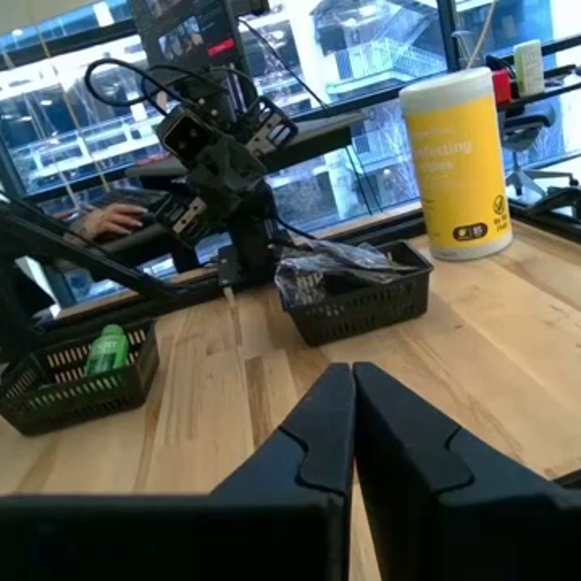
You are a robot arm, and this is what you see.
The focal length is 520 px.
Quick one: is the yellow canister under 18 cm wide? yes
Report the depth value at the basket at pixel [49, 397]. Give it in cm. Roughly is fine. 50
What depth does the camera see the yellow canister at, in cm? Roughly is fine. 58
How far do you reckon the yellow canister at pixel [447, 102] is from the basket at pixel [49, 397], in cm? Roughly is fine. 52
